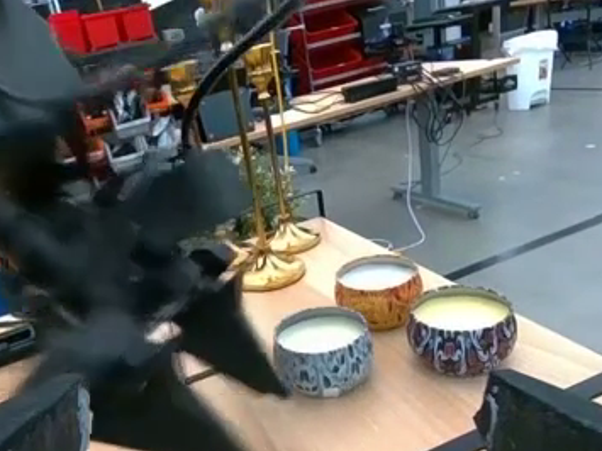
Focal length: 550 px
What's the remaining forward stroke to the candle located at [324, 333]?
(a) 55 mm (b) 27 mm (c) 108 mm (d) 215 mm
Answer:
d
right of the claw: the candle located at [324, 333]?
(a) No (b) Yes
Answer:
b
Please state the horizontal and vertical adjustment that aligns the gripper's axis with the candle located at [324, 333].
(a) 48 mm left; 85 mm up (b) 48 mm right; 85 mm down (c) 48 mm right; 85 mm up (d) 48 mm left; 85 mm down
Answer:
b
